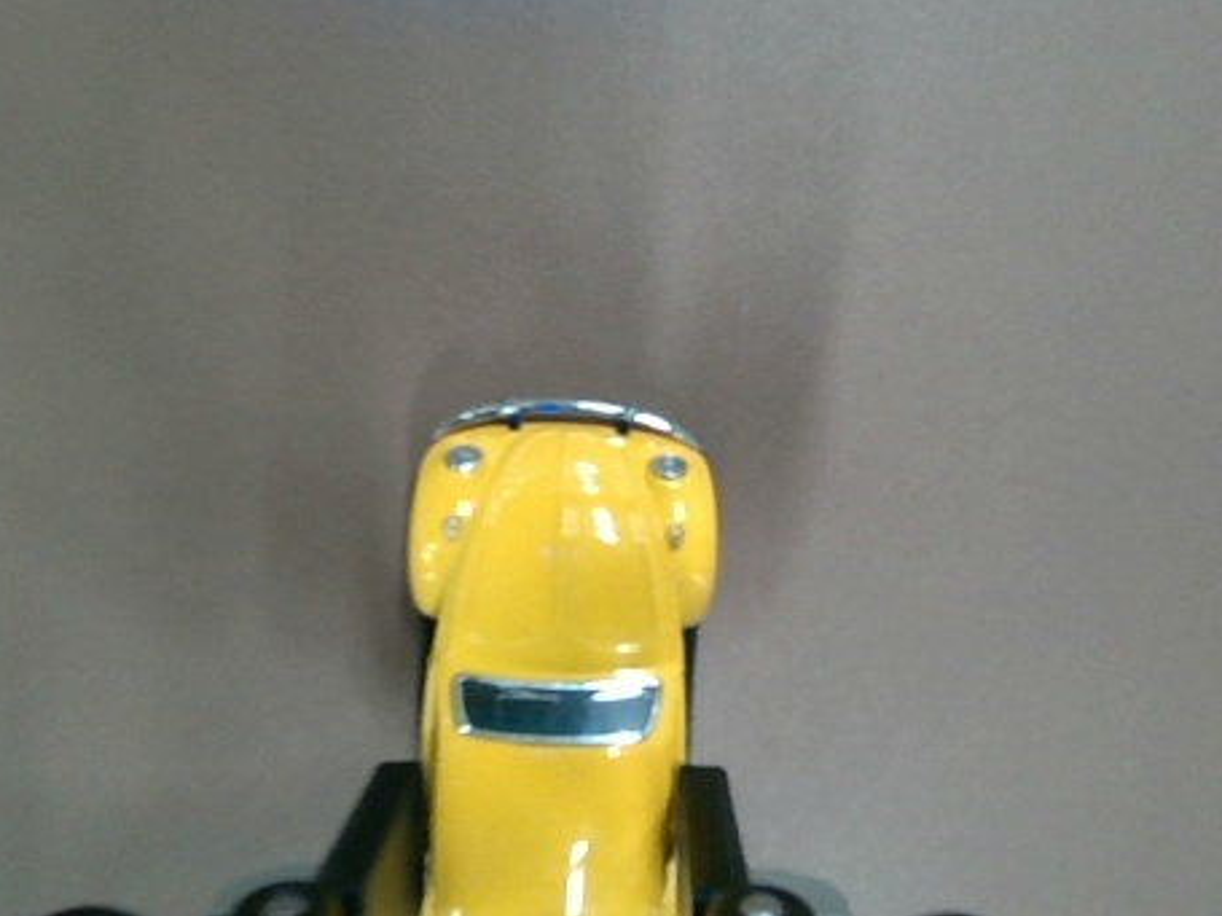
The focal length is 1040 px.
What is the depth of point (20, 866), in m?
0.175
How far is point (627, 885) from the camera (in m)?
0.149
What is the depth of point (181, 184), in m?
0.159
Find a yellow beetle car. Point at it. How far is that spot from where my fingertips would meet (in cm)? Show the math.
Where the fingertips would meet: at (558, 825), depth ≈ 16.4 cm
Yellow beetle car: at (562, 511), depth ≈ 15.0 cm
Ahead = object depth - fingertip depth = 15.0 - 16.4 = -1.4 cm
Right of the fingertips ≈ 0.2 cm
Down from the fingertips ≈ -5.1 cm
Total distance = sqrt(ahead^2 + right^2 + down^2) = sqrt((-1.4)^2 + 0.2^2 + (-5.1)^2) = 5.3 cm
